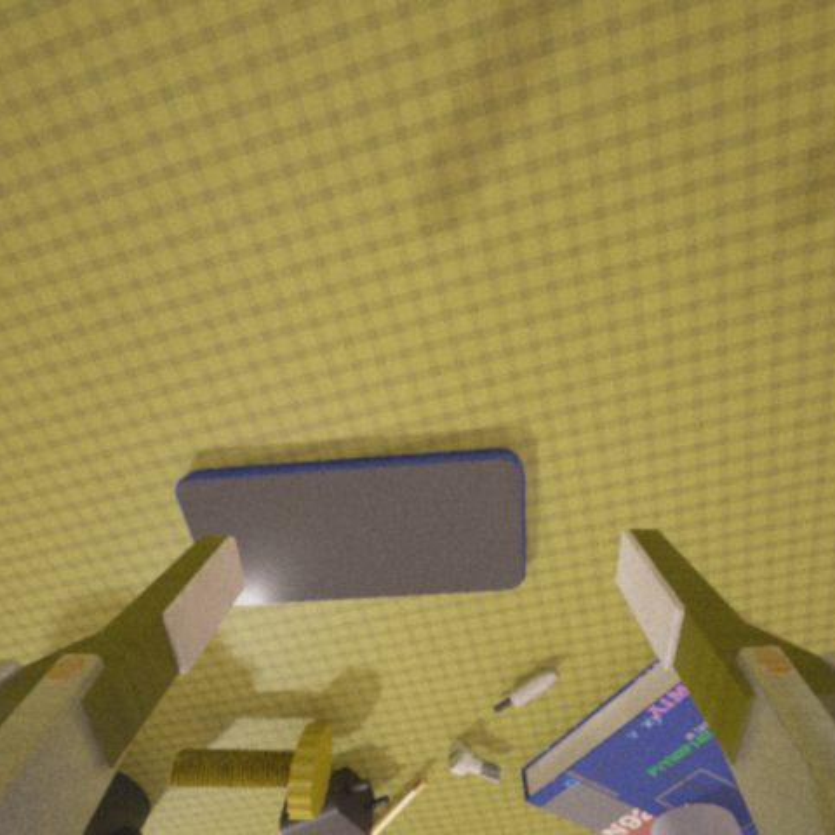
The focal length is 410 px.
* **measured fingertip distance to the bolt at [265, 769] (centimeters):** 19.7
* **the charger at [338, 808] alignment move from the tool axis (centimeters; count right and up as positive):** (-5.4, -20.6)
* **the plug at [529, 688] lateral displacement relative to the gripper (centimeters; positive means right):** +4.7
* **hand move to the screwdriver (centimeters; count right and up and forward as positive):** (-2.7, -23.3, +6.6)
